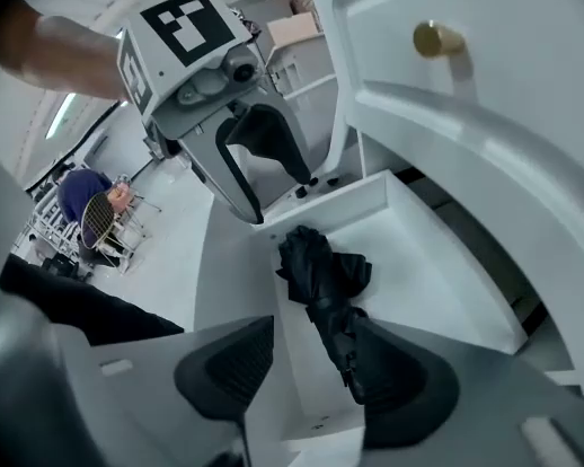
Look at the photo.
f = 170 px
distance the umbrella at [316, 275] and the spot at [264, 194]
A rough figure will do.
269mm
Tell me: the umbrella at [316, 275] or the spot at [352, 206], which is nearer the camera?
The umbrella at [316, 275]
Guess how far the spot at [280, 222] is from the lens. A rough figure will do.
326mm
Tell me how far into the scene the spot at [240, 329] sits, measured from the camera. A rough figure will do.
74mm
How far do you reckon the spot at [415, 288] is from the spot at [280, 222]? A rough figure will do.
269mm
